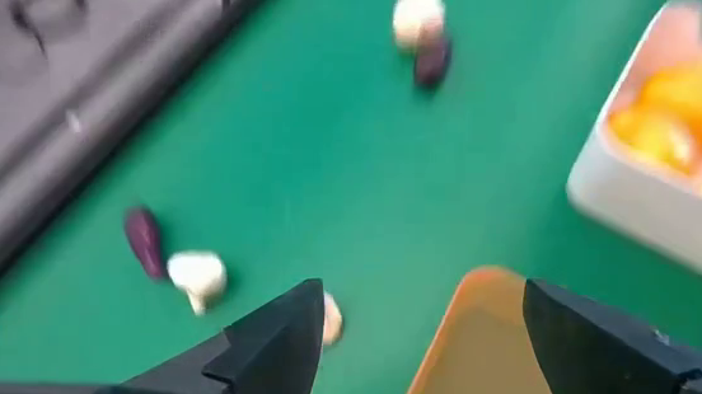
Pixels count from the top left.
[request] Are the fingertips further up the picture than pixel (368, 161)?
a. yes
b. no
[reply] b.
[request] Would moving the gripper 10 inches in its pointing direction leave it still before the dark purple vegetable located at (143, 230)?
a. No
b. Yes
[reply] a.
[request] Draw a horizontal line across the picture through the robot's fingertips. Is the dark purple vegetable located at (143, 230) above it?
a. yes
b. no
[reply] a.
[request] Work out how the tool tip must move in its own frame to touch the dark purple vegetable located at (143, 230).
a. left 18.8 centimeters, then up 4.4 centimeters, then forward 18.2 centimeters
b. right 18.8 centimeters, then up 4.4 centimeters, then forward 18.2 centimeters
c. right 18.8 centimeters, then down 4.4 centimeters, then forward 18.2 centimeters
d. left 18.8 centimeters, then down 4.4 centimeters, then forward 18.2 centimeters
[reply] d.
